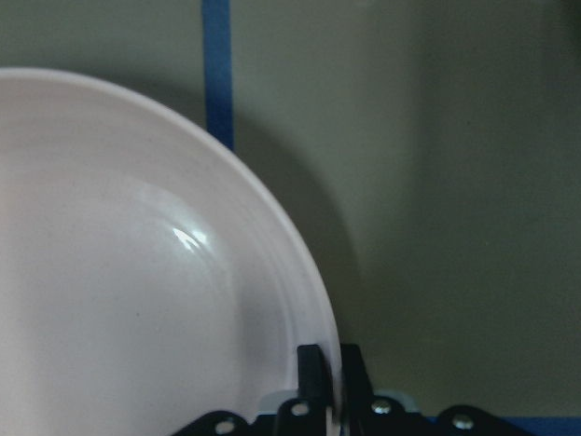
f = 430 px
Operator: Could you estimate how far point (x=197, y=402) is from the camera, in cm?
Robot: about 17.3 centimeters
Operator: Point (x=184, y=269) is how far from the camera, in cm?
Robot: about 16.5 centimeters
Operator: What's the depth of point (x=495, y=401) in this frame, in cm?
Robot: about 18.7 centimeters
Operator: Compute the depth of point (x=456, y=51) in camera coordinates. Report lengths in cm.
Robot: about 15.8 centimeters
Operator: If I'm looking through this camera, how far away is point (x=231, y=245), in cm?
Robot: about 16.0 centimeters
